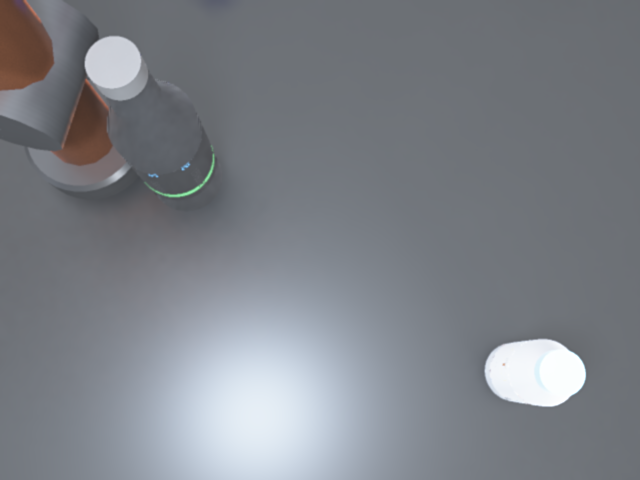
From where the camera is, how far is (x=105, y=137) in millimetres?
550

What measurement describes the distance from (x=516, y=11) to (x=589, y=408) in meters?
0.35

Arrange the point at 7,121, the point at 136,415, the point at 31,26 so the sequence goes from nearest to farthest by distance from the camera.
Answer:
the point at 31,26 < the point at 7,121 < the point at 136,415

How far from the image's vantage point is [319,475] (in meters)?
0.56

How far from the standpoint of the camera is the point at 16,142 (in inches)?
18.84

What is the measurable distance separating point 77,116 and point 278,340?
23.5 cm

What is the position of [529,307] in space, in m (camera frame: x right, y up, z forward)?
(0.176, -0.057, 0.586)

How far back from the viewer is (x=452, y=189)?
1.982 ft

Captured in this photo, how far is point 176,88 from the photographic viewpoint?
0.46m

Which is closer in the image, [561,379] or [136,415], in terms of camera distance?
[561,379]

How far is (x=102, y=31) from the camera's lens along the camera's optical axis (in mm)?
627

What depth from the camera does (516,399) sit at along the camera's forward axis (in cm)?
52.6

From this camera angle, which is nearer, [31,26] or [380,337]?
[31,26]

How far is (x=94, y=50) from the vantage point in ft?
1.24

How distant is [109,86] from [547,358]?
0.32 meters

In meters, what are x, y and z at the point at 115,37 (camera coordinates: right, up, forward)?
(-0.111, 0.110, 0.378)

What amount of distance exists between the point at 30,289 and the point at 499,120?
0.43 meters

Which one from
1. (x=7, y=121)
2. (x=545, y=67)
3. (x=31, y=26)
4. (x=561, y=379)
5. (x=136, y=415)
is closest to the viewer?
(x=31, y=26)

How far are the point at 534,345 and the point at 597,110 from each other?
24.5 centimetres

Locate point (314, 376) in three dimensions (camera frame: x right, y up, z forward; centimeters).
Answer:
(-0.5, -11.2, 57.4)

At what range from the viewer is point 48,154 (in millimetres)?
569

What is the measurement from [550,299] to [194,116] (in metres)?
0.33

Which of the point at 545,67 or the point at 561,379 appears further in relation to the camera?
the point at 545,67
